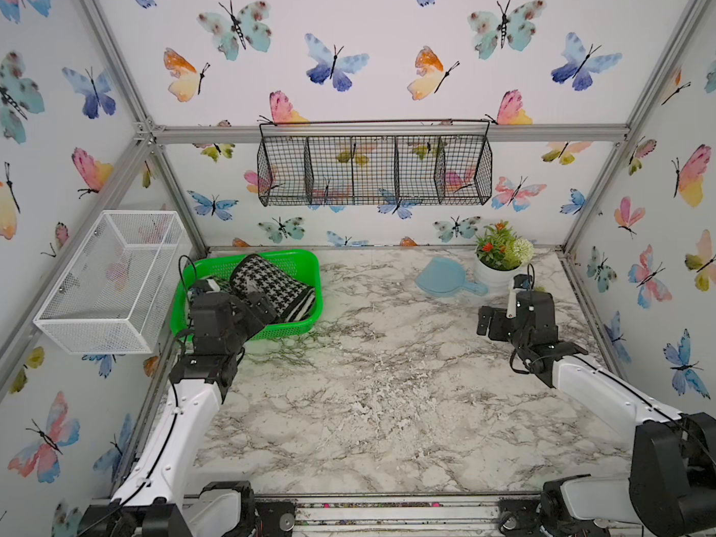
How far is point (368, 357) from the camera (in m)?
0.99
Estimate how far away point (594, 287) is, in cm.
113.9
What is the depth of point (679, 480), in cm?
42.5
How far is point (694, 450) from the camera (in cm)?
46.5
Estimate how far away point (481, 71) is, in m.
0.86
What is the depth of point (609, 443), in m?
0.85
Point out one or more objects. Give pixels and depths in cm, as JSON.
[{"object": "flower plant in white pot", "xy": [500, 255], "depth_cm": 100.8}, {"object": "white wire mesh basket", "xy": [117, 297], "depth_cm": 61.9}]
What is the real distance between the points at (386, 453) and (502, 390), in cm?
32.4
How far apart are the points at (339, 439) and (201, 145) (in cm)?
81.1
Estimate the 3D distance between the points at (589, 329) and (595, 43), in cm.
69.2
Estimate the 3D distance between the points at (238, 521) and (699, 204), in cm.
105.6
